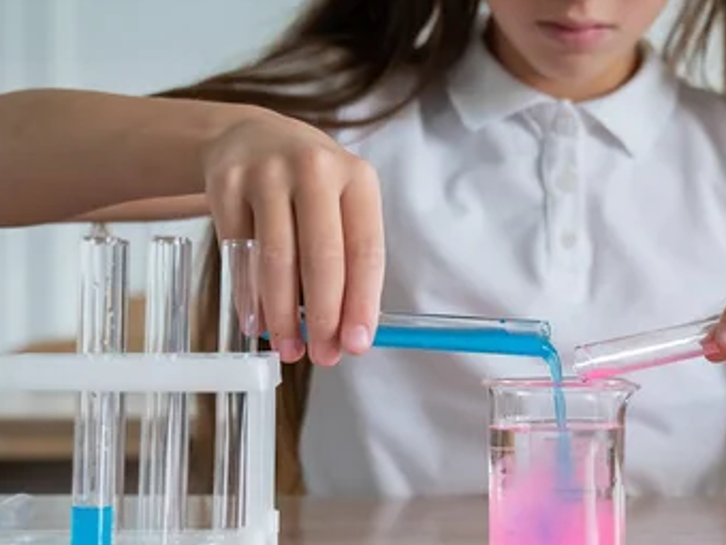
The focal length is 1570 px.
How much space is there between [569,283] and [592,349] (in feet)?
1.85

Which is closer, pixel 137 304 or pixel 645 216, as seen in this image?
pixel 645 216

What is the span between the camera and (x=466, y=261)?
53.1 inches

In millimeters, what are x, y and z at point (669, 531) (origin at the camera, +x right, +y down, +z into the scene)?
(173, 146, 878)

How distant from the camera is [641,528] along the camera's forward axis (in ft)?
2.92

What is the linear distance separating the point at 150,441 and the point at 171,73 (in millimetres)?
3057

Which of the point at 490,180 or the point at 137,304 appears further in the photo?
the point at 137,304

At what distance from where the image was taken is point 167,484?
0.74 m

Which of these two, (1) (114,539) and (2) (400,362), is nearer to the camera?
(1) (114,539)

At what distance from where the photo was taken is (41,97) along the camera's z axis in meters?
1.08

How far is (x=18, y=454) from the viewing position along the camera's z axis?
82.8 inches

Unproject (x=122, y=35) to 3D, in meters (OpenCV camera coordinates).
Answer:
(-0.57, -0.56, 3.75)

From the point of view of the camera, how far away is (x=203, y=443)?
3.79ft

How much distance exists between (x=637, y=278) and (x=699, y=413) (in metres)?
0.13

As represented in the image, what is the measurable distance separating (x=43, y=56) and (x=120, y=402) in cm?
319

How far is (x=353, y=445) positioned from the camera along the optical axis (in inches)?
54.3

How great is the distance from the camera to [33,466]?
7.04 ft

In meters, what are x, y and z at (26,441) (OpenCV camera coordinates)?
(-0.44, 0.22, 2.08)

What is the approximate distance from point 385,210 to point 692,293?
0.28m

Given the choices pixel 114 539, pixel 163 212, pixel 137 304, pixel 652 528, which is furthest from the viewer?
pixel 137 304

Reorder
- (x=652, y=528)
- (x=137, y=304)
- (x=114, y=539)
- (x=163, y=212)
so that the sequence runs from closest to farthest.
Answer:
(x=114, y=539) < (x=652, y=528) < (x=163, y=212) < (x=137, y=304)

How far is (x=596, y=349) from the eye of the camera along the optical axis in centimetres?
78

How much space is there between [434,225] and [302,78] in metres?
0.17
